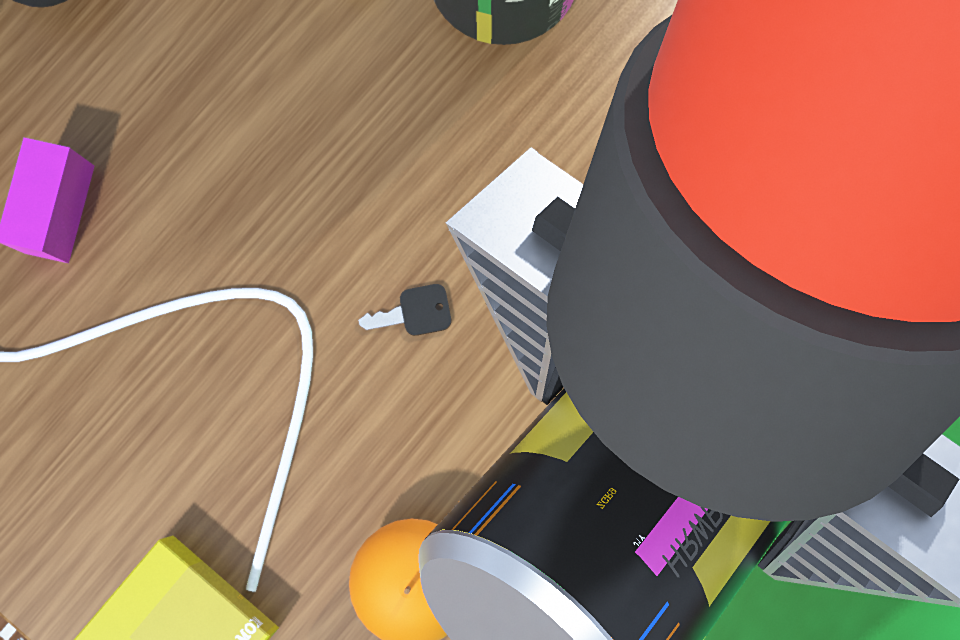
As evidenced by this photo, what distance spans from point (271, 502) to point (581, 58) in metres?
0.285

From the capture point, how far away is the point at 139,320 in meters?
0.611

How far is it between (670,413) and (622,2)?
46.6 cm

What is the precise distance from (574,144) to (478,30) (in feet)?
0.256

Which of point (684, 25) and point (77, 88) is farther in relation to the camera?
point (77, 88)

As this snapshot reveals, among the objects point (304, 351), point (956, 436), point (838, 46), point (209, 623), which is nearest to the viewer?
point (838, 46)

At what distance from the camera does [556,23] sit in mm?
625

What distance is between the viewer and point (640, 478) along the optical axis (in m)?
0.266

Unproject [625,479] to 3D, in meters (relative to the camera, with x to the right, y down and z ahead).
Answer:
(0.033, 0.036, 0.266)

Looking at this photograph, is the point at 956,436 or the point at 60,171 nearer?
the point at 60,171

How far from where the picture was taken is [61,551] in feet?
1.976

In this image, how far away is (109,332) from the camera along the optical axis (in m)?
0.613

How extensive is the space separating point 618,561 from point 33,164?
436 mm

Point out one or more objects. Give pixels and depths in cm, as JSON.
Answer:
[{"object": "key", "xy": [415, 312], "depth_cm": 61.1}]

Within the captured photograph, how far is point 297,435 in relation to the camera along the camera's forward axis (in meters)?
0.605

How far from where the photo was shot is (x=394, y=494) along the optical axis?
605mm

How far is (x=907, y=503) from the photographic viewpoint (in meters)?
0.242

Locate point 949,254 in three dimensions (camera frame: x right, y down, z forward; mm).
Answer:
(66, -9, 164)
